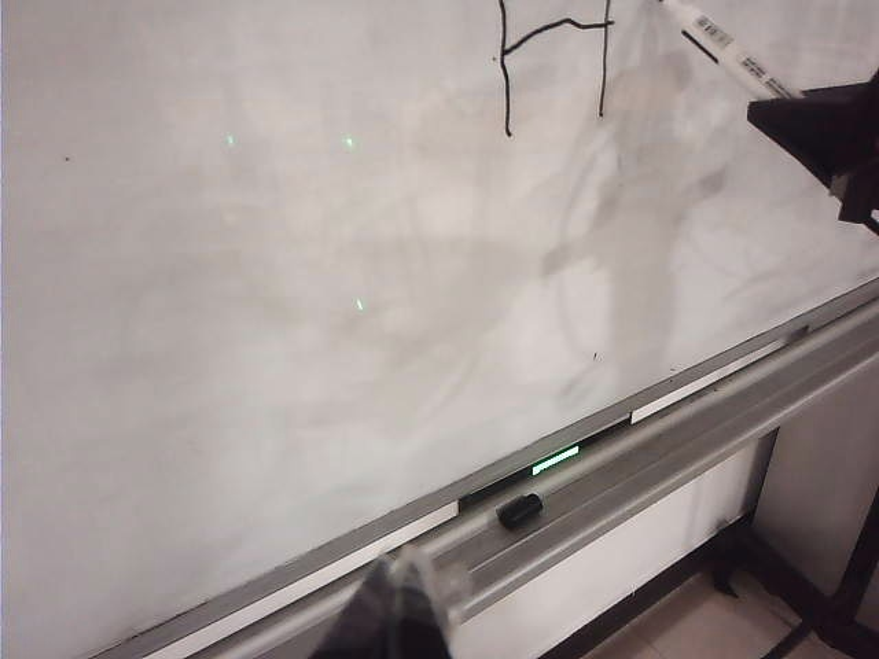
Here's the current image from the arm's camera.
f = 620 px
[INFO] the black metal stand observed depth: 1317 mm
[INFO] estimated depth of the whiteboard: 305 mm
